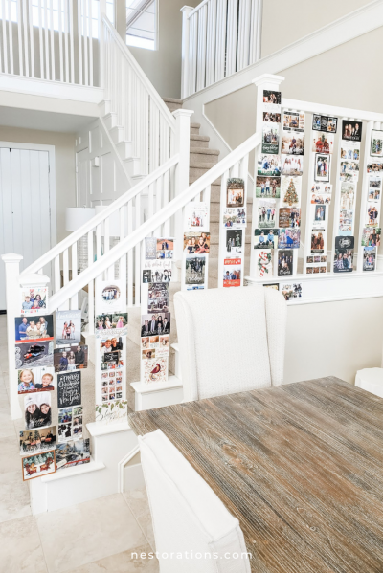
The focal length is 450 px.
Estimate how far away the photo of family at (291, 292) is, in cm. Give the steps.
Edges: (281, 292), (301, 292)
True size ≈ 11.7 cm
Size in the image = 301 - 281 = 20 px
Depth = focal length · true size / size in the image = 450 · 11.7 / 20 = 263.2 cm
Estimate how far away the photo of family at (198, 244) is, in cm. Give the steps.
Edges: (183, 243), (209, 243)
True size ≈ 13.4 cm
Size in the image = 209 - 183 = 26 px
Depth = focal length · true size / size in the image = 450 · 13.4 / 26 = 231.9 cm
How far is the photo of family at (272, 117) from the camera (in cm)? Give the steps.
Edges: (262, 116), (280, 118)
True size ≈ 9.4 cm
Size in the image = √((280 - 262)² + (118 - 116)²) = 18 px
Depth = focal length · true size / size in the image = 450 · 9.4 / 18 = 235.0 cm
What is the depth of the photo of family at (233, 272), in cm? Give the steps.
Edges: (232, 257), (231, 286)
True size ≈ 15.6 cm
Size in the image = √((232 - 231)² + (286 - 257)²) = 29 px
Depth = focal length · true size / size in the image = 450 · 15.6 / 29 = 242.1 cm
